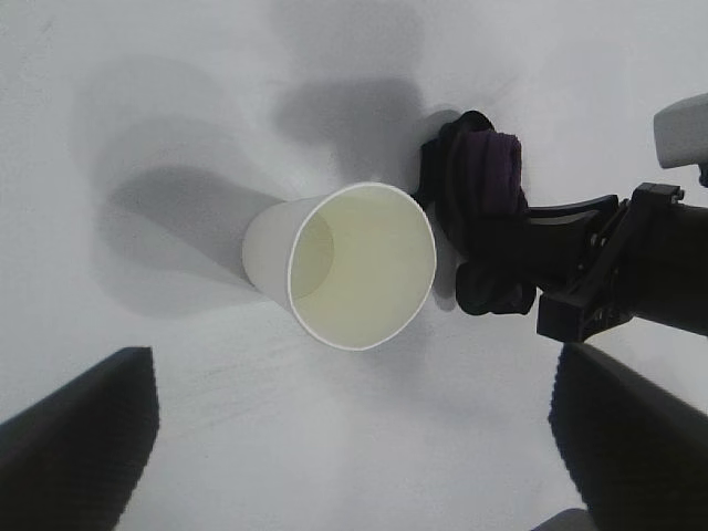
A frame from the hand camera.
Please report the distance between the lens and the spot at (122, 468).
107 mm

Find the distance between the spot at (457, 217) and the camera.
325 mm

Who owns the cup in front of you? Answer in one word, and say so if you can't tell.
Unknown

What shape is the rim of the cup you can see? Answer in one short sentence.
The rim of the cup is round.

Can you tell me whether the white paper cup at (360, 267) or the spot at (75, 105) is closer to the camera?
The spot at (75, 105)

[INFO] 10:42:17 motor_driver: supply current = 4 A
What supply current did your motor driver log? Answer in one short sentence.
The logged supply current is 4 A.

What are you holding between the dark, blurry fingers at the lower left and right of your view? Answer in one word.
Nothing

